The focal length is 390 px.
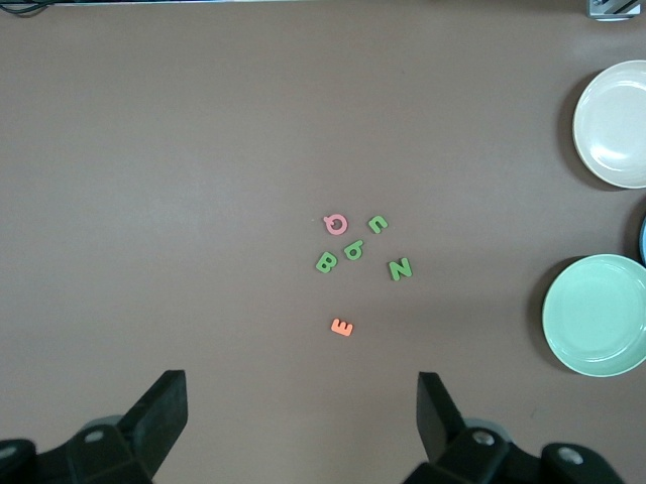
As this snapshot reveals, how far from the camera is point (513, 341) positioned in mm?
647

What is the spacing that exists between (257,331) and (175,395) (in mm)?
509

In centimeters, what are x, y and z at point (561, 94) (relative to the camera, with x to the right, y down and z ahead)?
(38.3, -24.8, 63.1)

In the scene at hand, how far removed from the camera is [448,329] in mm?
644

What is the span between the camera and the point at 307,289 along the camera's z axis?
0.637 m

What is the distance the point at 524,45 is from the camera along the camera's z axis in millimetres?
627

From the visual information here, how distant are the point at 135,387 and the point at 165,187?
332mm

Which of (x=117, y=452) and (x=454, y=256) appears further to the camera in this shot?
(x=454, y=256)

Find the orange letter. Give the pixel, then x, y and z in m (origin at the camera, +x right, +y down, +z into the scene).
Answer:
(343,327), at (0.028, 0.131, 0.635)

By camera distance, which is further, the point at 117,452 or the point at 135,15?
the point at 135,15

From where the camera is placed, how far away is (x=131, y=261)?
24.72 inches

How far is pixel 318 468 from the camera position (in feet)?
2.132

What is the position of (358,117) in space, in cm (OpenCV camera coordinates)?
(5.2, -20.6, 62.6)

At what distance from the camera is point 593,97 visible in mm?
622

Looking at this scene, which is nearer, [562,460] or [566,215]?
[562,460]

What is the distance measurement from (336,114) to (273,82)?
4.46 inches

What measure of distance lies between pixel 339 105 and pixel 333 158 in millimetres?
86

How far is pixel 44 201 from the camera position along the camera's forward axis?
0.621 m
